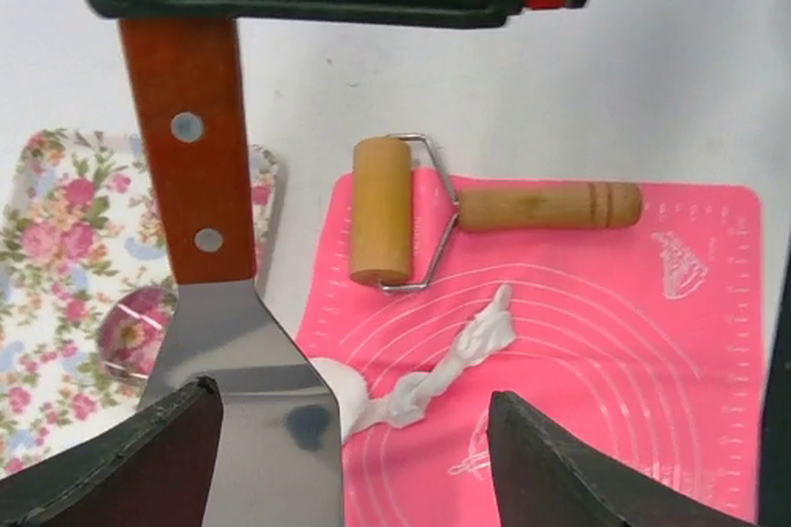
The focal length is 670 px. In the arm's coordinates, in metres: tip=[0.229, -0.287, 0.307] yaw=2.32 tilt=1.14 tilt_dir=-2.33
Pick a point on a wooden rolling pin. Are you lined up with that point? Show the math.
Wooden rolling pin: at (583, 205)
Going straight down, the gripper lands at: (434, 464)
Error right in the picture ≈ 0.100 m
Error up in the picture ≈ 0.160 m
Picture right, in the arm's axes = (cos(yaw), sin(yaw)) = (cos(2.32), sin(2.32)) = (-0.681, 0.732)
Picture up, in the arm's axes = (-sin(yaw), cos(yaw)) = (-0.732, -0.681)
Move = error right × picture right + error up × picture up = 0.100 × (-0.681, 0.732) + 0.160 × (-0.732, -0.681) = (-0.185, -0.036) m
Goal = tip + move = (0.229, -0.287) + (-0.185, -0.036) = (0.044, -0.323) m
Distance to move = √((-0.185)² + (-0.036)²) = 0.188 m
Lined up (within 0.02 m)? 0.188 ≥ 0.02, so no
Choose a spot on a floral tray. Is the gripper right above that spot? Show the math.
Floral tray: at (36, 402)
Going straight down, the gripper lands at: (434, 464)
Error right in the picture ≈ -0.287 m
Error up in the picture ≈ 0.045 m
Picture right, in the arm's axes = (cos(yaw), sin(yaw)) = (cos(2.32), sin(2.32)) = (-0.681, 0.732)
Picture up, in the arm's axes = (-sin(yaw), cos(yaw)) = (-0.732, -0.681)
Move = error right × picture right + error up × picture up = -0.287 × (-0.681, 0.732) + 0.045 × (-0.732, -0.681) = (0.163, -0.241) m
Goal = tip + move = (0.229, -0.287) + (0.163, -0.241) = (0.392, -0.528) m
Distance to move = √(0.163² + (-0.241)²) = 0.291 m
Lined up (within 0.02 m)? 0.291 ≥ 0.02, so no
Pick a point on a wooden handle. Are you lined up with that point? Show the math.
Wooden handle: at (182, 53)
Going straight down, the gripper lands at: (434, 464)
Error right in the picture ≈ -0.032 m
Error up in the picture ≈ 0.070 m
Picture right, in the arm's axes = (cos(yaw), sin(yaw)) = (cos(2.32), sin(2.32)) = (-0.681, 0.732)
Picture up, in the arm's axes = (-sin(yaw), cos(yaw)) = (-0.732, -0.681)
Move = error right × picture right + error up × picture up = -0.032 × (-0.681, 0.732) + 0.070 × (-0.732, -0.681) = (-0.029, -0.071) m
Goal = tip + move = (0.229, -0.287) + (-0.029, -0.071) = (0.200, -0.358) m
Distance to move = √((-0.029)² + (-0.071)²) = 0.077 m
Lined up (within 0.02 m)? 0.077 ≥ 0.02, so no
